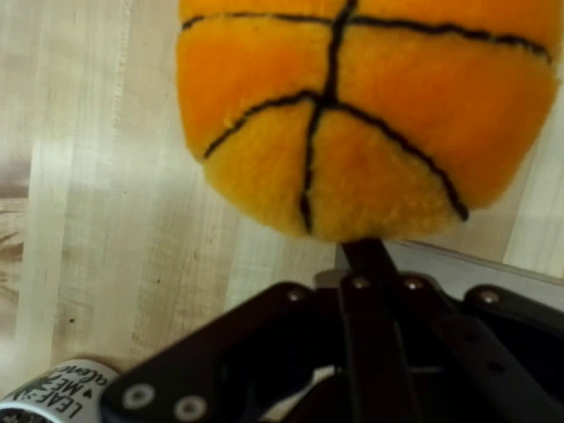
1. Looking at this photo, what's the depth of pixel <352, 370>?
1: 170 mm
2: 344 mm
3: 695 mm
4: 84 mm
4
2. How far do you reckon pixel <255, 305> is from pixel <352, 370>?
1: 21 mm
2: 36 mm
2
3. which is deeper pixel <349, 20> or pixel <89, 69>
1: pixel <349, 20>
2: pixel <89, 69>
2
